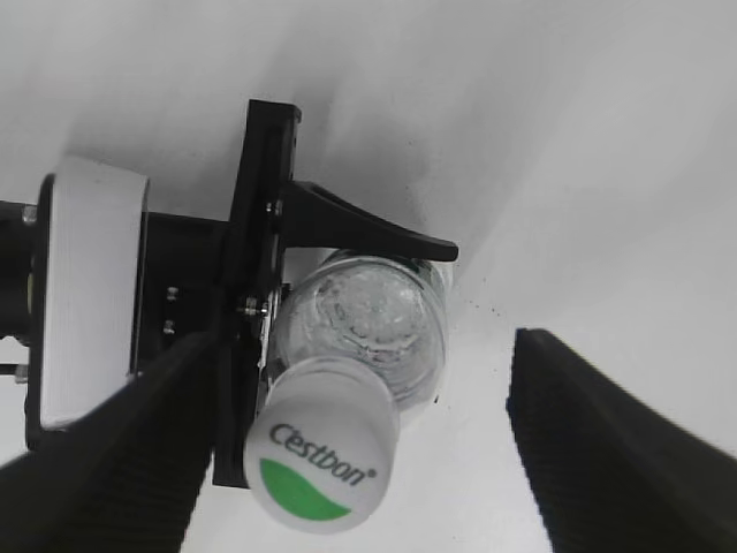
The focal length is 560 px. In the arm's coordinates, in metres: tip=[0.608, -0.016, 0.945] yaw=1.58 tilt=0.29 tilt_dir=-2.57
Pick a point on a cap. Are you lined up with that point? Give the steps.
Cap: at (321, 459)
Where the gripper would land: (394, 296)
Error right in the image ≈ -0.008 m
Error up in the image ≈ -0.017 m
Image right, in the arm's axes = (cos(yaw), sin(yaw)) = (cos(1.58), sin(1.58)) = (-0.009, 1.000)
Image up, in the arm's axes = (-sin(yaw), cos(yaw)) = (-1.000, -0.009)
Move = error right × image right + error up × image up = -0.008 × (-0.009, 1.000) + (-0.017) × (-1.000, -0.009) = (0.017, -0.008) m
Goal = tip + move = (0.608, -0.016) + (0.017, -0.008) = (0.625, -0.024) m
Distance to move = √(0.017² + (-0.008)²) = 0.019 m
Lined up (within 0.02 m)? 0.019 < 0.02, so yes
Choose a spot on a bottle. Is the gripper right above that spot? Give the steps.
Bottle: at (370, 323)
Where the gripper would land: (394, 296)
Error right in the image ≈ -0.007 m
Error up in the image ≈ -0.009 m
Image right, in the arm's axes = (cos(yaw), sin(yaw)) = (cos(1.58), sin(1.58)) = (-0.009, 1.000)
Image up, in the arm's axes = (-sin(yaw), cos(yaw)) = (-1.000, -0.009)
Move = error right × image right + error up × image up = -0.007 × (-0.009, 1.000) + (-0.009) × (-1.000, -0.009) = (0.009, -0.007) m
Goal = tip + move = (0.608, -0.016) + (0.009, -0.007) = (0.617, -0.023) m
Distance to move = √(0.009² + (-0.007)²) = 0.011 m
Lined up (within 0.02 m)? 0.011 < 0.02, so yes
